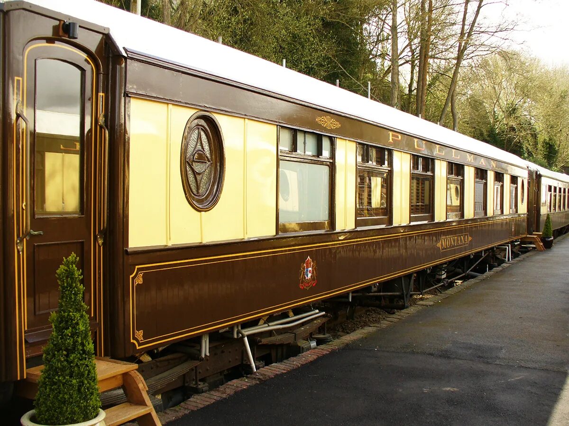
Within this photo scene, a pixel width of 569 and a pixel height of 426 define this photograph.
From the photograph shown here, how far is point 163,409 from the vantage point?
15.1ft

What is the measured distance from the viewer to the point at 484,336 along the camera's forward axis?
7.12 m

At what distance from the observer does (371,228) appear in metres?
7.34

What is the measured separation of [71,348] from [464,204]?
9.80m

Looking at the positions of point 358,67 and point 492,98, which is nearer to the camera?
point 358,67

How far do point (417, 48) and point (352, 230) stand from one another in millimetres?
14937

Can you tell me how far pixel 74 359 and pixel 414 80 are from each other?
23.8 m

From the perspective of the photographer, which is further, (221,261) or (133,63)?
(221,261)

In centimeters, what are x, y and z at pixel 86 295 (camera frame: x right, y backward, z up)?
(-128, -362, -53)

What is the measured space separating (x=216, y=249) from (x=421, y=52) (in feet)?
56.7

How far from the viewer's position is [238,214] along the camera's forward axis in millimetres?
4840

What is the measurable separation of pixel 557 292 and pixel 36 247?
9.95 m

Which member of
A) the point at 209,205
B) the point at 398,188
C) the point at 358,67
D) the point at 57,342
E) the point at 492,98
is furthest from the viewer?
the point at 492,98

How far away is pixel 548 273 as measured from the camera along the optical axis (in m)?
13.7

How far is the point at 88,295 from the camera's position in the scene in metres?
3.64

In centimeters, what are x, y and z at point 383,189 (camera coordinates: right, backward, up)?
(136, -774, 33)

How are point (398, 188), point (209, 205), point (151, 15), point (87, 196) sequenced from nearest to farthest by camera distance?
1. point (87, 196)
2. point (209, 205)
3. point (398, 188)
4. point (151, 15)

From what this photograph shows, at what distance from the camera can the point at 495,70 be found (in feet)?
100

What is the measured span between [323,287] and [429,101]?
22772 mm

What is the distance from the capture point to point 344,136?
6547 millimetres

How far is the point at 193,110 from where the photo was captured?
4.33 m

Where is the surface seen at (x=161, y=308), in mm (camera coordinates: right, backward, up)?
(-885, -4062, -693)

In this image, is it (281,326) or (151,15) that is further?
(151,15)
